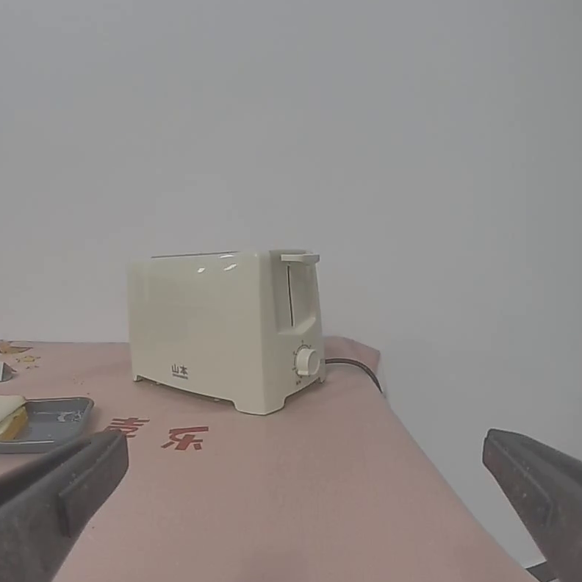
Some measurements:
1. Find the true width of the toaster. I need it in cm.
15.3
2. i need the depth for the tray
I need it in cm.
31.4
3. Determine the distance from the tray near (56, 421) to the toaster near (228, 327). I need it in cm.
19.9
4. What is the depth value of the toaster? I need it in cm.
37.2
